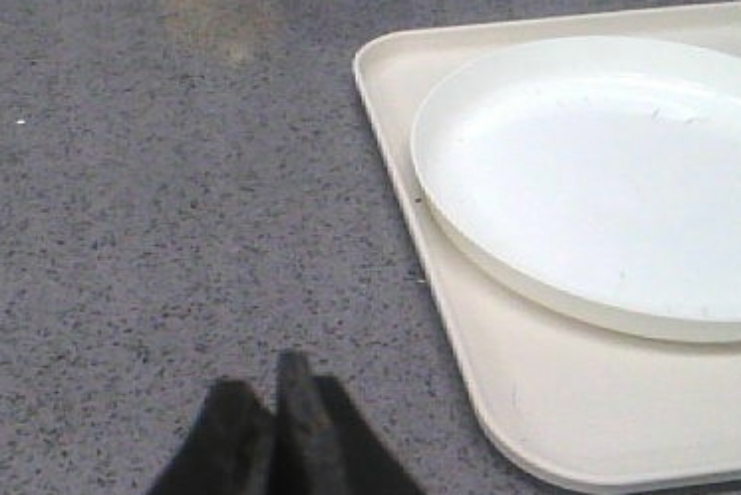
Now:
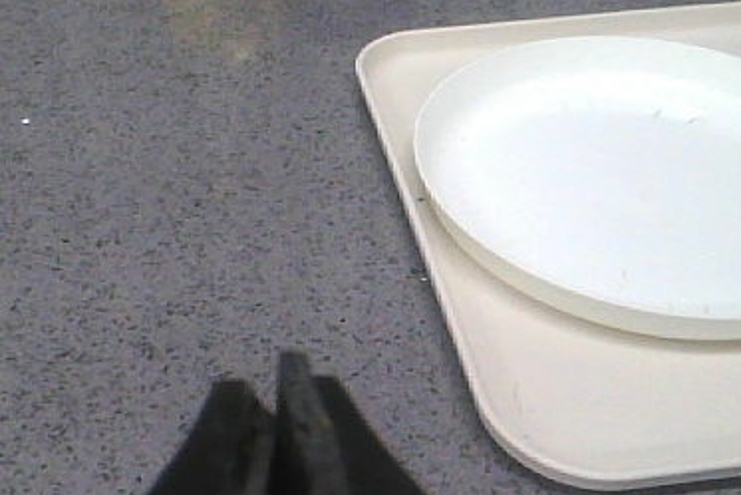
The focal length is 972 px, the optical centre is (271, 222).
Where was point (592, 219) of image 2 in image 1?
[591, 220]
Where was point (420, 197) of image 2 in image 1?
[417, 199]
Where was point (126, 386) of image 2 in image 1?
[121, 390]
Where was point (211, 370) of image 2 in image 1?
[207, 374]
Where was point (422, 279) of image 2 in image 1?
[419, 281]
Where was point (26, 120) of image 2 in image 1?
[22, 121]
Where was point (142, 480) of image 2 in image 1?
[137, 485]
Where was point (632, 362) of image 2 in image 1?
[631, 365]
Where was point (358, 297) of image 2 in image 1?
[355, 299]
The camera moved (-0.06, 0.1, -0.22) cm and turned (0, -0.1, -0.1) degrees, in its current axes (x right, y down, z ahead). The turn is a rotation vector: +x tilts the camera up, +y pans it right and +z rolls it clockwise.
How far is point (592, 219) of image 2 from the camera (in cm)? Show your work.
Match in image 1: (591, 220)
Lens distortion: small
Corrected for the turn = (591, 220) rotated by (0, 0.1, 0.1) degrees = (593, 221)
Shift in y = 221 - 219 = 2 px, too small to triangulate
Depth ≈ 38.2 cm
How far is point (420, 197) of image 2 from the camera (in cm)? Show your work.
Match in image 1: (417, 199)
Lens distortion: small
Corrected for the turn = (417, 199) rotated by (0, 0.1, 0.1) degrees = (419, 199)
Shift in y = 199 - 197 = 2 px, too small to triangulate
Depth ≈ 39.7 cm
